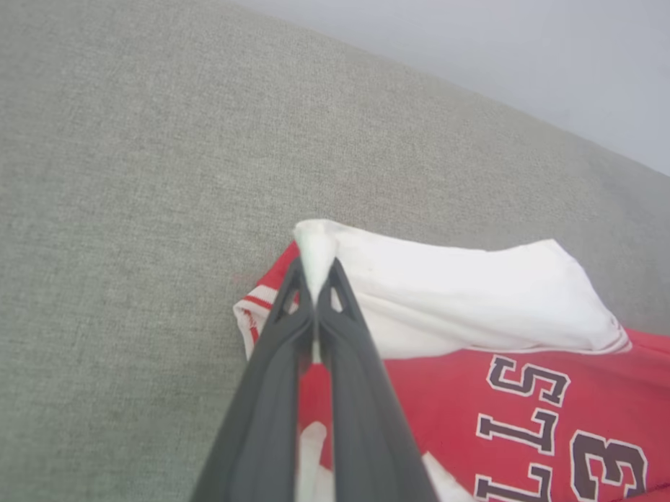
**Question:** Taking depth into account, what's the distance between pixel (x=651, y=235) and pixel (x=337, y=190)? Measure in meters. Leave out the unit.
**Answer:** 0.39

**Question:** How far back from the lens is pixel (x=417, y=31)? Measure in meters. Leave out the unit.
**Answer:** 0.50

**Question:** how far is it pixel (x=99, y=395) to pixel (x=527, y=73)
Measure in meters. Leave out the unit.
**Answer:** 0.68

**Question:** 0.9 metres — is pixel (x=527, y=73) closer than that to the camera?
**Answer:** yes

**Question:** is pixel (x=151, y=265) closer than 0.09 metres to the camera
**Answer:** no

